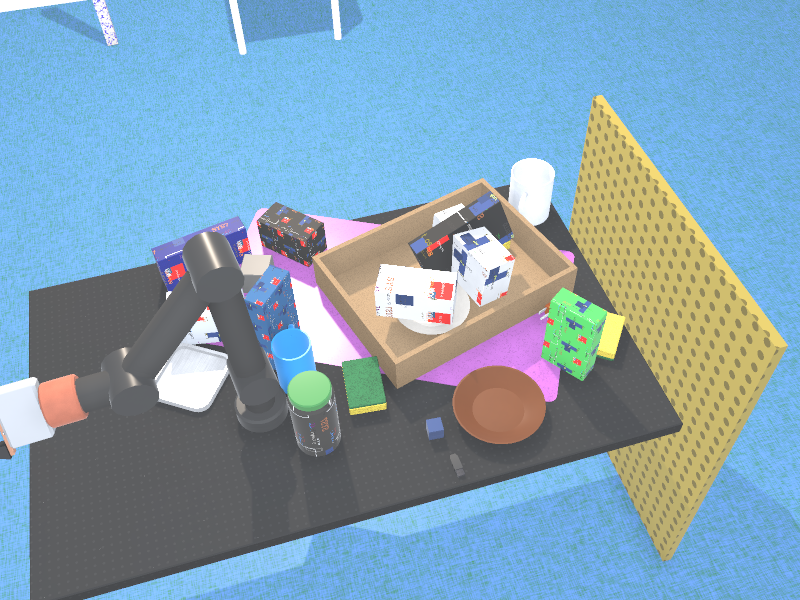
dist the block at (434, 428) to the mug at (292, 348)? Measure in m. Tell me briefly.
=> Around 0.29 m, point to point.
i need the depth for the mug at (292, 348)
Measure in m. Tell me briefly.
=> Depth: 1.48 m.
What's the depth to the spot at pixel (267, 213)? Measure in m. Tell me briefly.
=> Its depth is about 1.67 m.
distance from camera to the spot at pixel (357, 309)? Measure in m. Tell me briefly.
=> Approximately 1.50 m.
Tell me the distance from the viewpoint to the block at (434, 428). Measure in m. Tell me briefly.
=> I'd say 1.40 m.
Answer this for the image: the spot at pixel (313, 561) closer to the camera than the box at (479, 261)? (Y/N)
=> N
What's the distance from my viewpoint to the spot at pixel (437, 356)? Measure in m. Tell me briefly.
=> Estimated at 1.48 m.
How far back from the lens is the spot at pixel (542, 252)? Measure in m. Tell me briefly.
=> It's roughly 1.62 m from the lens.
